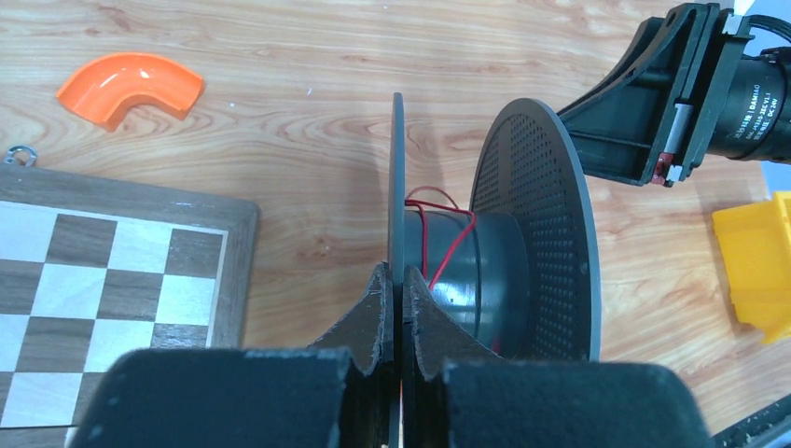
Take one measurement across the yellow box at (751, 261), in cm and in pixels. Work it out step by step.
Physical size ≈ 15.0 cm
Opposite edges: (751, 204), (751, 324)
Size in the image = 324 − 204 = 120 px
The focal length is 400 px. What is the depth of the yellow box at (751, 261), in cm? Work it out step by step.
Distance from the camera = focal length × physical size ÷ size in the image = 400 × 15.0 ÷ 120 = 50.0 cm
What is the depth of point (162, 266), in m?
0.25
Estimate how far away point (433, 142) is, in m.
0.38
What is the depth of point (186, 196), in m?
0.27
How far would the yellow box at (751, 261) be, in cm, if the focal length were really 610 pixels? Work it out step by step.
Distance from the camera = focal length × physical size ÷ size in the image = 610 × 15.0 ÷ 120 = 76.2 cm
